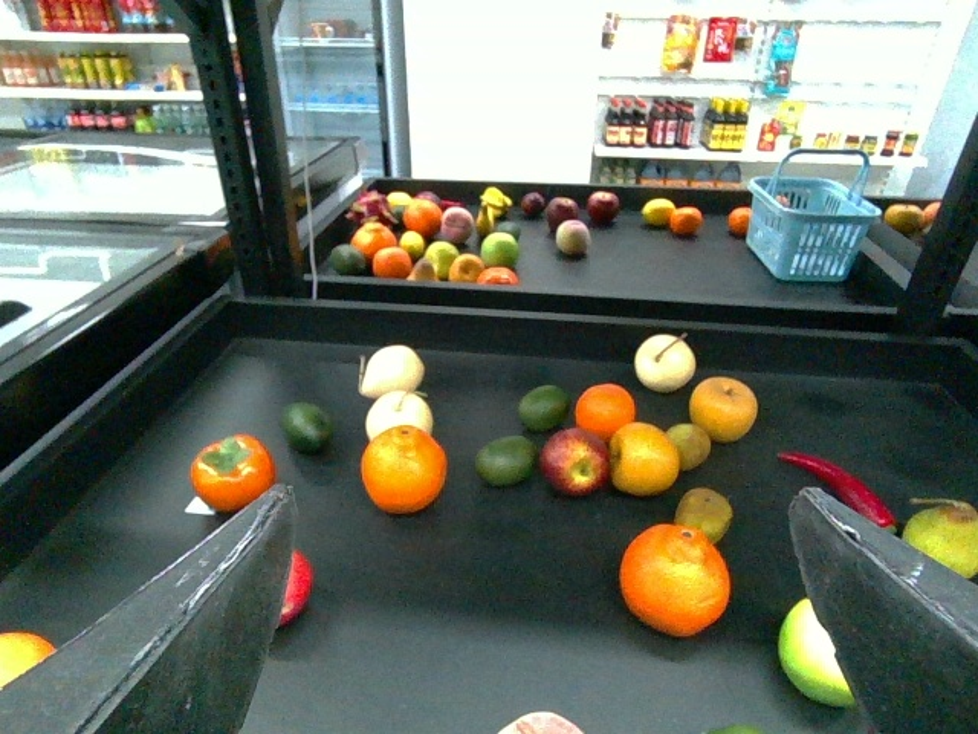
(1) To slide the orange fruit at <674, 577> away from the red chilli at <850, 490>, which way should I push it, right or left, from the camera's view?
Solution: Left
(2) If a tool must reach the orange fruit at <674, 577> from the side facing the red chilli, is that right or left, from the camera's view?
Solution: Right
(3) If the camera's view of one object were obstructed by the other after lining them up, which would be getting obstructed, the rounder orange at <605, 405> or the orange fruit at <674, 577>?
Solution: The rounder orange
